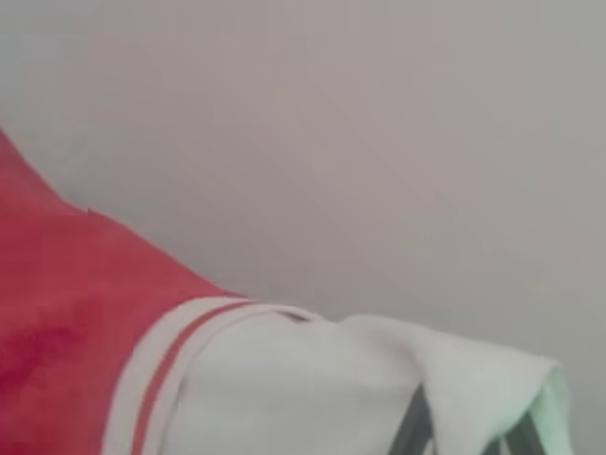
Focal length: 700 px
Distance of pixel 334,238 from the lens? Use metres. 0.377 metres
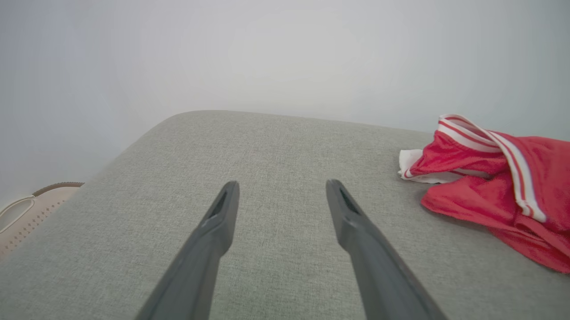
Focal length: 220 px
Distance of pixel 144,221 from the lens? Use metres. 0.231 metres
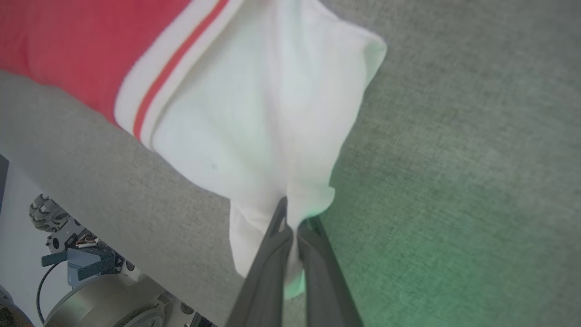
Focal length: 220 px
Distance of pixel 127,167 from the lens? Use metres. 0.130 metres
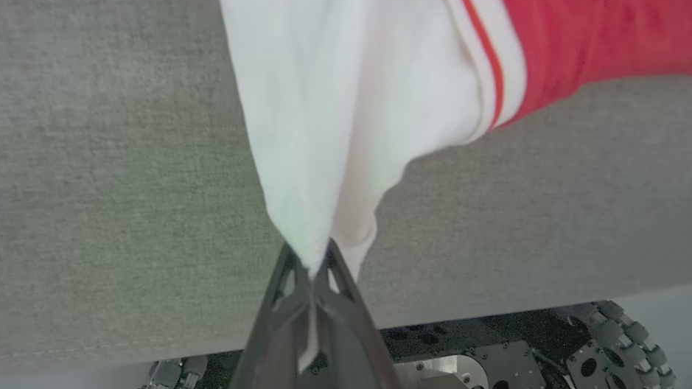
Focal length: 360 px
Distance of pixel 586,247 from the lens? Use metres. 0.210 metres
